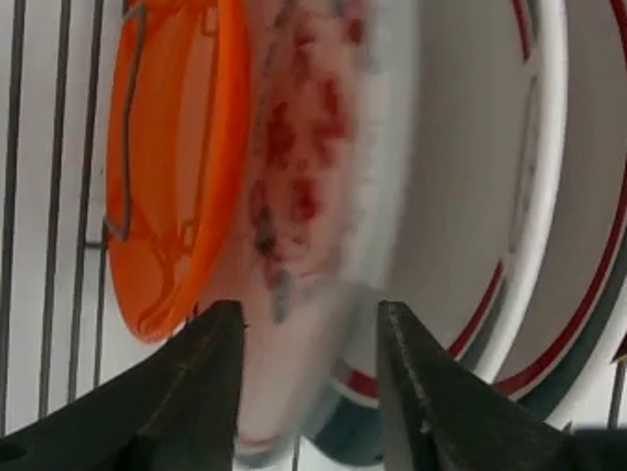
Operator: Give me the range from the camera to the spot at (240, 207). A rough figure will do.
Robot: 21 centimeters
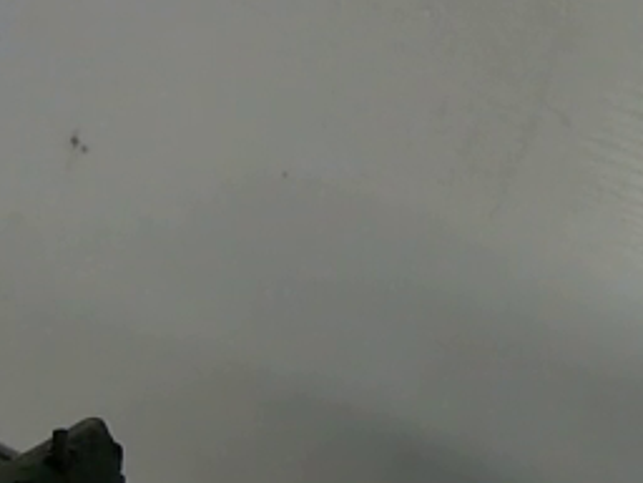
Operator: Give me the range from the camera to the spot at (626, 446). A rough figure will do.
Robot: 29 centimeters
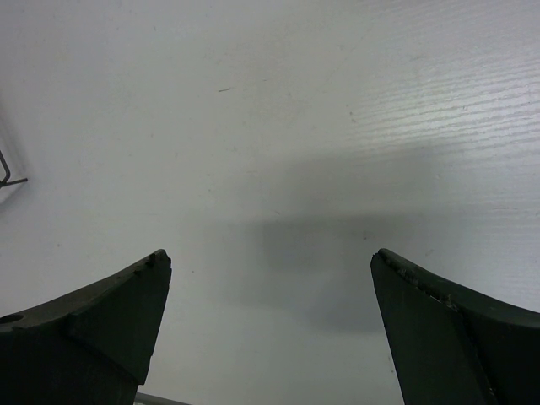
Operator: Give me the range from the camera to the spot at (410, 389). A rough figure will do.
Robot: 11 centimeters
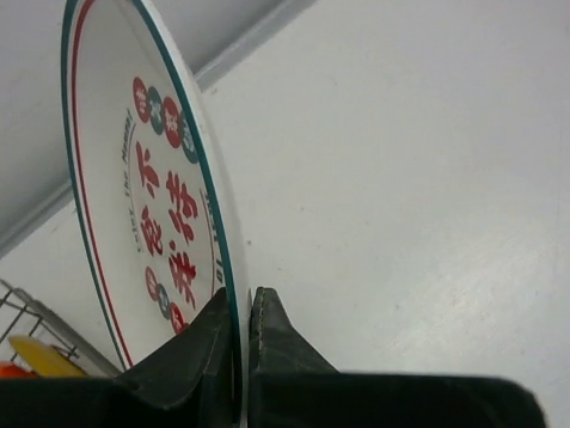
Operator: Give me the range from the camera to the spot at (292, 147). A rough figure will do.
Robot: 55 centimeters
